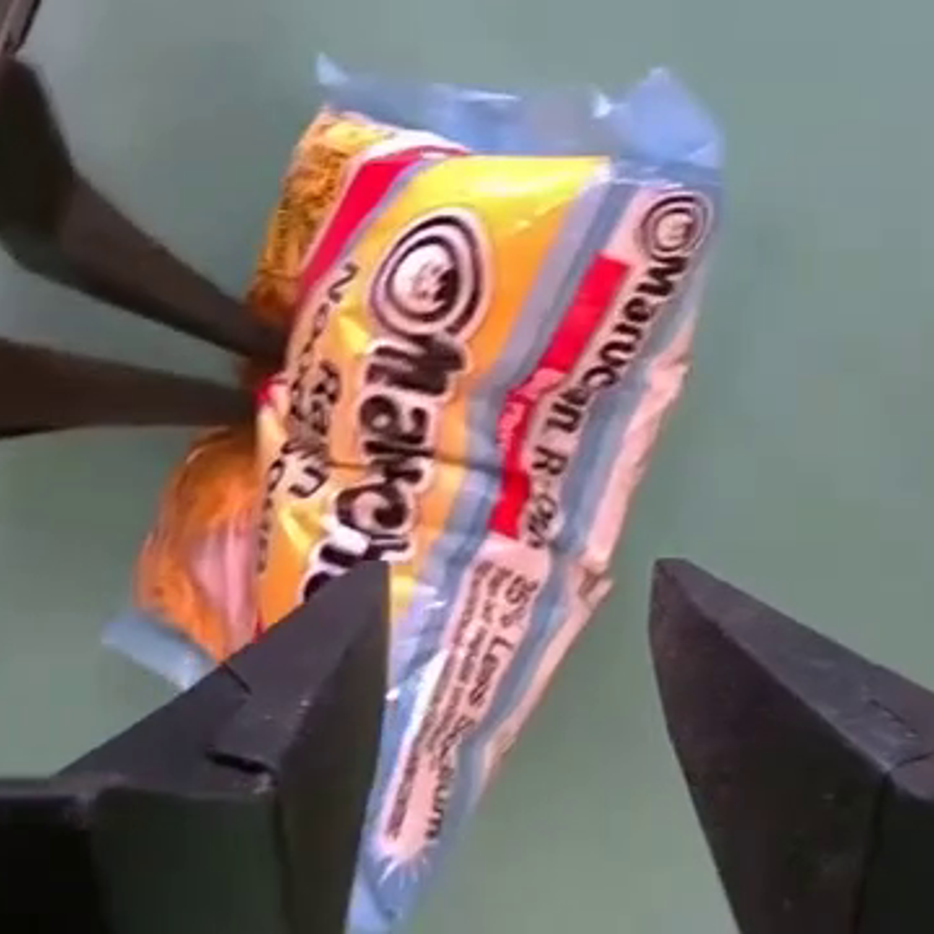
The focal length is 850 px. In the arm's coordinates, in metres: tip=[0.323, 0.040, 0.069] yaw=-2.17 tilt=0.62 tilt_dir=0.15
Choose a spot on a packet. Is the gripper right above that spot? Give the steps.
Packet: at (478, 276)
Where the gripper would land: (667, 582)
Offset right in the image ≈ -0.022 m
Offset up in the image ≈ 0.055 m
Image right, in the arm's axes = (cos(yaw), sin(yaw)) = (cos(-2.17), sin(-2.17)) = (-0.564, -0.826)
Image up, in the arm's axes = (-sin(yaw), cos(yaw)) = (0.826, -0.564)
Move = offset right × image right + offset up × image up = -0.022 × (-0.564, -0.826) + 0.055 × (0.826, -0.564) = (0.058, -0.013) m
Target = tip + move = (0.323, 0.040) + (0.058, -0.013) = (0.381, 0.027) m
Length of the move = √(0.058² + (-0.013)²) = 0.059 m
Lined up (within 0.02 m)? 0.059 ≥ 0.02, so no
